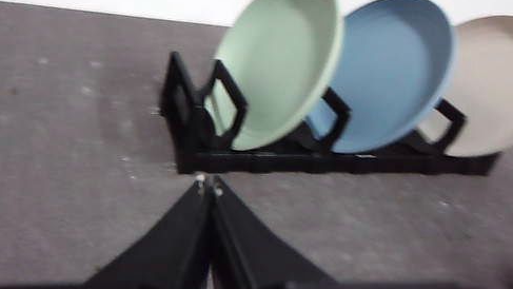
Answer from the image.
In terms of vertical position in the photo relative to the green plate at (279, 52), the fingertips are further down.
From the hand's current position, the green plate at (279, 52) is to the right.
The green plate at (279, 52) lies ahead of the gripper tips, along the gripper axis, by 0.394 m.
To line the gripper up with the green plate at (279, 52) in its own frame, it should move 0.078 m to the right and 0.068 m down.
